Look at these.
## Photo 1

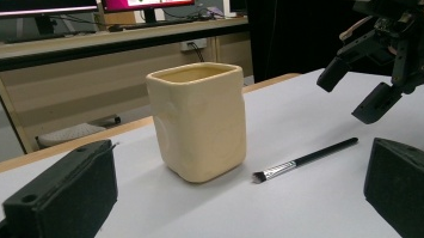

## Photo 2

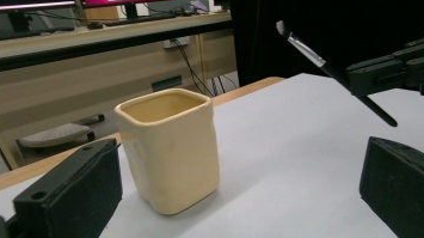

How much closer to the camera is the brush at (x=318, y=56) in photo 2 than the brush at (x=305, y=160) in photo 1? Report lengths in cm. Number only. 6.4
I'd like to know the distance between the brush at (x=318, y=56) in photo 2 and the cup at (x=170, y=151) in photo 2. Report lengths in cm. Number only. 15.5
